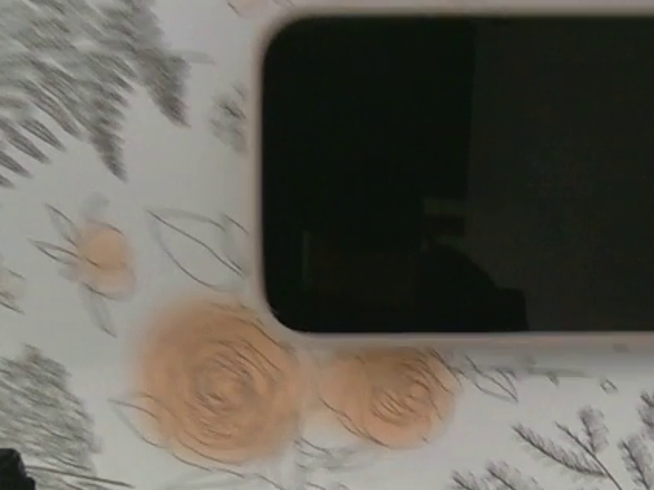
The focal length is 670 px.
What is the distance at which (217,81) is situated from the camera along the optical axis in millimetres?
156

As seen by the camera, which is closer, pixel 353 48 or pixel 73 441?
pixel 353 48

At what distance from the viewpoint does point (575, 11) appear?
0.459ft

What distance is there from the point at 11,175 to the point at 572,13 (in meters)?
0.132

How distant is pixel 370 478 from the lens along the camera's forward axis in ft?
0.525

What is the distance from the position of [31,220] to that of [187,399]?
56 millimetres

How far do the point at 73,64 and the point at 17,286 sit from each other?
0.054 m

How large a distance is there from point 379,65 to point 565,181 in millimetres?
47

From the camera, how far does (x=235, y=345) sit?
0.159 meters

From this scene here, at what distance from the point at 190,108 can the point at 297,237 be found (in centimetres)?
4.1

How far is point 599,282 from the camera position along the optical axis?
14.2 cm

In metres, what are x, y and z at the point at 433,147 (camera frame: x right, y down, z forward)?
(0.023, -0.021, 0.142)

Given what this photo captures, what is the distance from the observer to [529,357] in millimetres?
157

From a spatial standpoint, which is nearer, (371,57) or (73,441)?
(371,57)

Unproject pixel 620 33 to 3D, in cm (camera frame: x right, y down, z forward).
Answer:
(6.3, -4.5, 13.9)

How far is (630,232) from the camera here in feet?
0.465

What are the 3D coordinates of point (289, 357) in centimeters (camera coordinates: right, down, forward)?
(-0.9, 2.7, 15.9)

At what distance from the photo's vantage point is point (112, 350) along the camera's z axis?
0.161 metres

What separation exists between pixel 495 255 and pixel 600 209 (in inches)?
0.98

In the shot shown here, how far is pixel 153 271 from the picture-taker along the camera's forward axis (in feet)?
0.522
